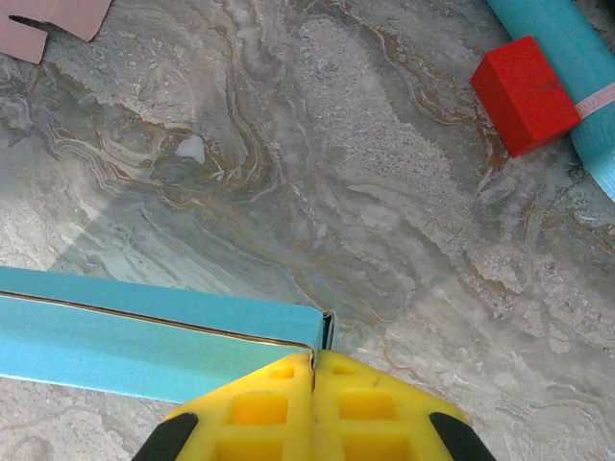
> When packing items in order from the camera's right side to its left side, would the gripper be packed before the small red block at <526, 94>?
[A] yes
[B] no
B
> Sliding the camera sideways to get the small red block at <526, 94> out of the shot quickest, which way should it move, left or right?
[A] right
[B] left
B
